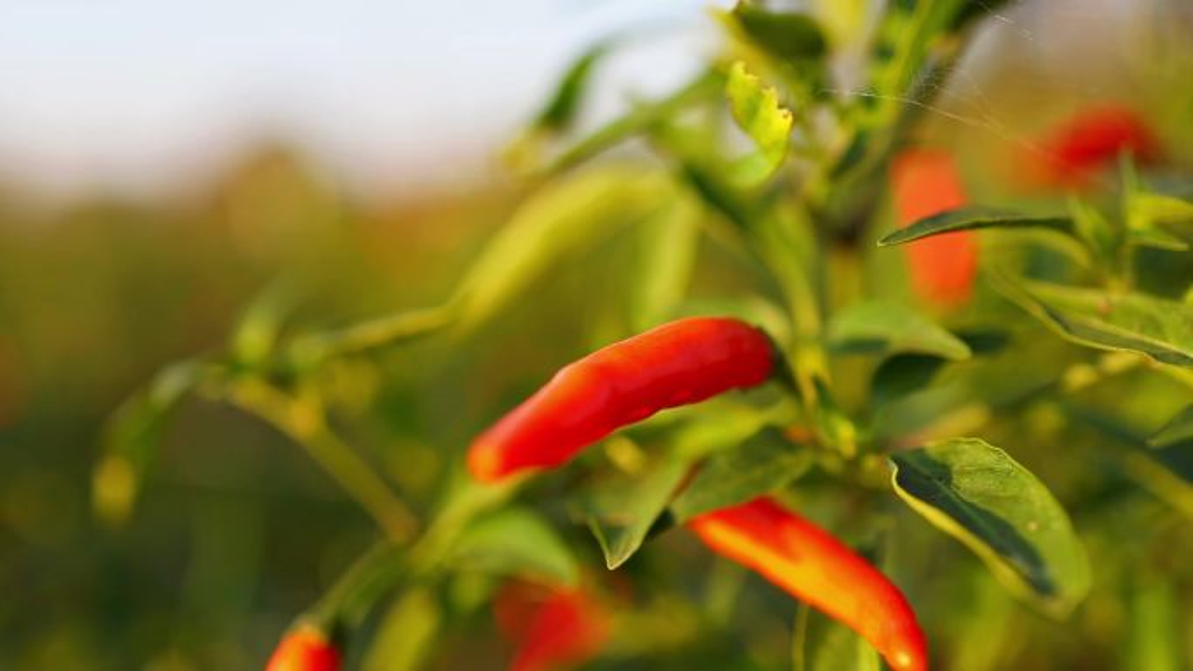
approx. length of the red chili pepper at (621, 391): 4 cm
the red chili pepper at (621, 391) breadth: 1 cm
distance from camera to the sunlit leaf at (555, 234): 39 cm
